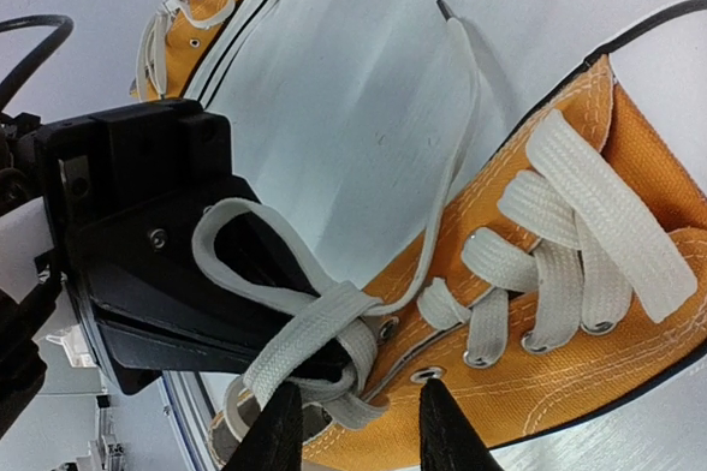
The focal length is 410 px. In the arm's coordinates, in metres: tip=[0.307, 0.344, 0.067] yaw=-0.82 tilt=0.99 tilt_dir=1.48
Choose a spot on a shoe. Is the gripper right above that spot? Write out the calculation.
Shoe: at (197, 29)
Going straight down, the gripper lands at: (394, 386)
Error right in the picture ≈ -0.210 m
Error up in the picture ≈ 0.219 m
Picture right, in the arm's axes = (cos(yaw), sin(yaw)) = (cos(-0.82), sin(-0.82)) = (0.682, -0.731)
Picture up, in the arm's axes = (-sin(yaw), cos(yaw)) = (0.731, 0.682)
Move = error right * picture right + error up * picture up = -0.210 * (0.682, -0.731) + 0.219 * (0.731, 0.682) = (0.017, 0.303) m
New position = tip + move = (0.307, 0.344) + (0.017, 0.303) = (0.324, 0.647) m
Distance to move = sqrt(0.017^2 + 0.303^2) = 0.303 m
Lined up (within 0.02 m)? 0.303 >= 0.02, so no
